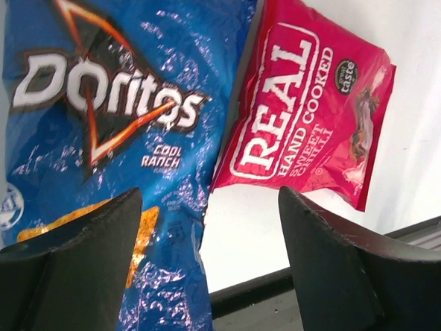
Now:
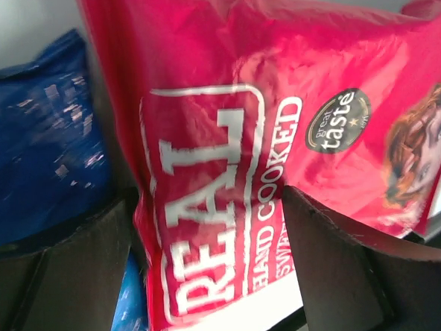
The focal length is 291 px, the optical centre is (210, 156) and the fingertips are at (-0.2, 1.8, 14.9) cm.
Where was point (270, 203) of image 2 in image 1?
[312, 115]
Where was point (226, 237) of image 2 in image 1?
[285, 117]
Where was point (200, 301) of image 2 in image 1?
[254, 159]
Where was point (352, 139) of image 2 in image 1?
[351, 90]
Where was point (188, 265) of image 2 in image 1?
[261, 124]
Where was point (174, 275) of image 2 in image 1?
[251, 128]
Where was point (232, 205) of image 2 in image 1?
[295, 98]
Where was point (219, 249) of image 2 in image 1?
[278, 123]
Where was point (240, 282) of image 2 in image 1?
[276, 160]
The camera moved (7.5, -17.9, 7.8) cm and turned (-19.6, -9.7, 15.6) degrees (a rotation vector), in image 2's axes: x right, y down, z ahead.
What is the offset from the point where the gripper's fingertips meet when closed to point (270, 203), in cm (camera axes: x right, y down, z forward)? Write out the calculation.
Match in image 1: (312, 115)
Lens distortion: small
With the camera's turn undone = (312, 115) rotated by (19.6, 9.7, -15.6) degrees = (357, -45)
Parallax in y = -45 - 203 = -248 px
Pixels from centre = -45 - 156 = -201 px
Depth = (focal length * move down - pixels from centre * move ahead) / parallax = (291 * (-17.9) - (-201) * 7.8) / (-248) = (-5208.9 - (-1567.8)) / (-248) = -3641.1 / (-248) = 14.7 cm
Right of the camera = (x - centre x) * depth / focal length = (270 - 210) * 14.7 / 291 = 3.0 cm
Down from the camera = (y - centre y) * depth / focal length = (203 - 156) * 14.7 / 291 = 2.4 cm
From the fingertips = (right, down, depth) - fingertips = (3.0, 2.4, 14.7) - (-0.2, 1.8, 14.9) = (3.2, 0.6, -0.2) cm
Would the fingertips close on that exact spot? maybe
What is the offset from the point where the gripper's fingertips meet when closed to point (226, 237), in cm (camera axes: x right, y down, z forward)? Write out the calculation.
Match in image 1: (285, 117)
Lens distortion: small
With the camera's turn undone = (285, 117) rotated by (19.6, 9.7, -15.6) degrees = (323, -30)
Parallax in y = -30 - 237 = -267 px
Pixels from centre = -30 - 156 = -186 px
Depth = (focal length * move down - pixels from centre * move ahead) / parallax = (291 * (-17.9) - (-186) * 7.8) / (-267) = (-5208.9 - (-1450.8)) / (-267) = -3758.1 / (-267) = 14.1 cm
Right of the camera = (x - centre x) * depth / focal length = (226 - 210) * 14.1 / 291 = 0.8 cm
Down from the camera = (y - centre y) * depth / focal length = (237 - 156) * 14.1 / 291 = 3.9 cm
From the fingertips = (right, down, depth) - fingertips = (0.8, 3.9, 14.1) - (-0.2, 1.8, 14.9) = (1.0, 2.1, -0.8) cm
Would the fingertips close on that exact spot? yes
